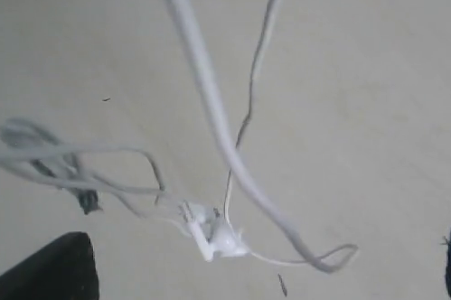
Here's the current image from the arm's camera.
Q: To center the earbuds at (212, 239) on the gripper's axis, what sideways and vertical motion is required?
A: Left by 1.3 inches and down by 3.9 inches.
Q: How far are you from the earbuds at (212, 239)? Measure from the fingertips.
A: 7.5 inches.
